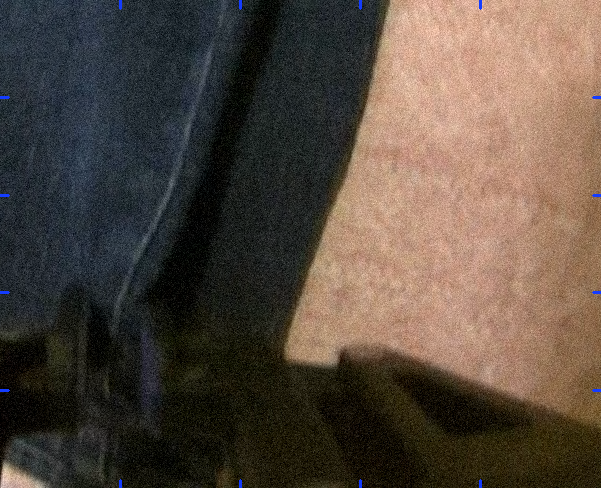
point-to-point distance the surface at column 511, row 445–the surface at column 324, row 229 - 4 in
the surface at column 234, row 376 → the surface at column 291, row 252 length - 3 in
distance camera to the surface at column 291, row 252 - 7 in
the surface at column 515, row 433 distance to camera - 3 in
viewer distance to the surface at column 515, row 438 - 3 in
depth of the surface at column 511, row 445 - 3 in
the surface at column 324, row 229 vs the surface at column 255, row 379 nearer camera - The surface at column 255, row 379
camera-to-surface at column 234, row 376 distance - 4 in
